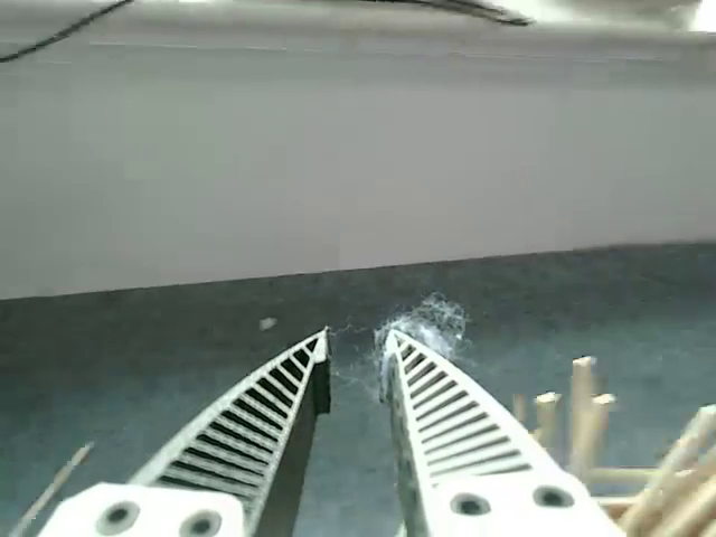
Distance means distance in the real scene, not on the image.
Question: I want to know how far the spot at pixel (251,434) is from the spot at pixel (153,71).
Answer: ~30.6 cm

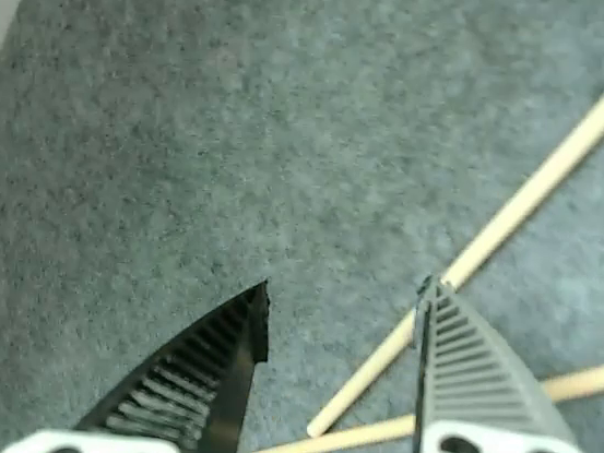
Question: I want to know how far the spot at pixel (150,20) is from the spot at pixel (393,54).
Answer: ~9.9 cm

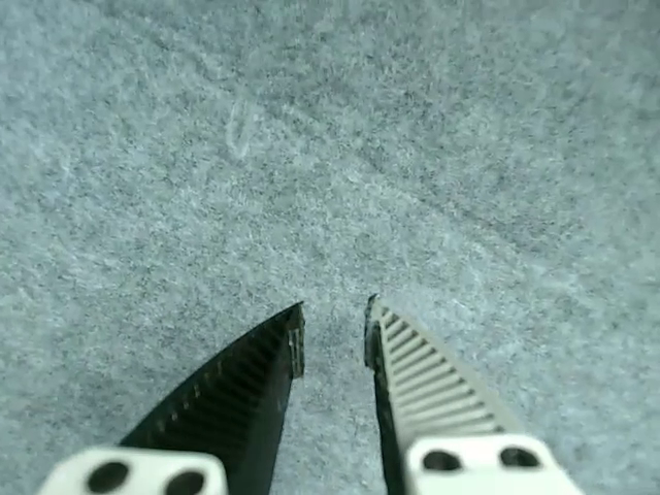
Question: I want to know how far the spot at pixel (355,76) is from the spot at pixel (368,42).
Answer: ~1.0 cm

